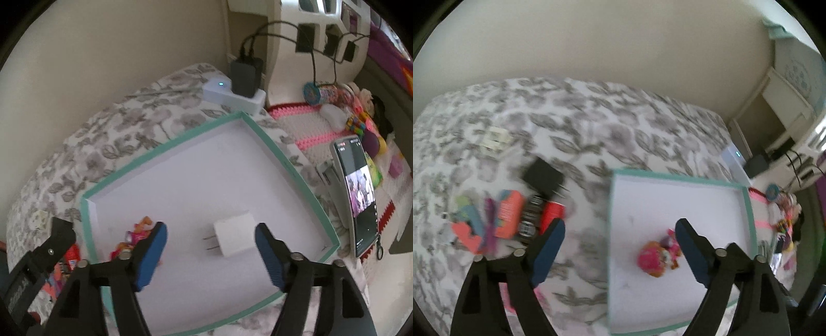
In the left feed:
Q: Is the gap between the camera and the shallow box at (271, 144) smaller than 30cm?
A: Yep
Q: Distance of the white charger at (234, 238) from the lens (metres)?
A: 0.150m
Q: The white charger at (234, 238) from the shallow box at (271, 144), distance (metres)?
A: 0.129m
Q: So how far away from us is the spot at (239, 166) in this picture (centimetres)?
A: 21.2cm
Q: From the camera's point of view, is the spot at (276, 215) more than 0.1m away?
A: Yep
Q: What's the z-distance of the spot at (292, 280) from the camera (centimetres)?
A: 5.7cm
